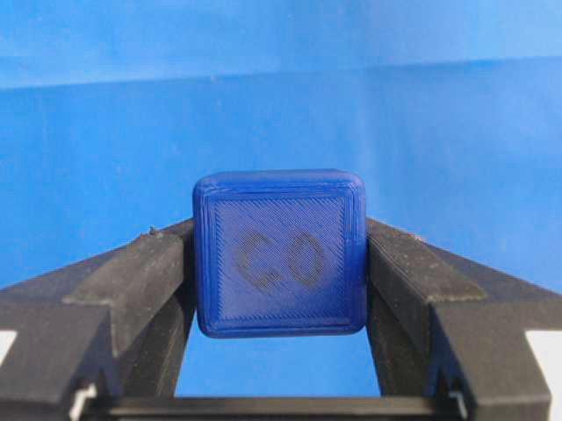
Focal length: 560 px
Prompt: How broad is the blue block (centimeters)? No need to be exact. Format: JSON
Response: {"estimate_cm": 4}

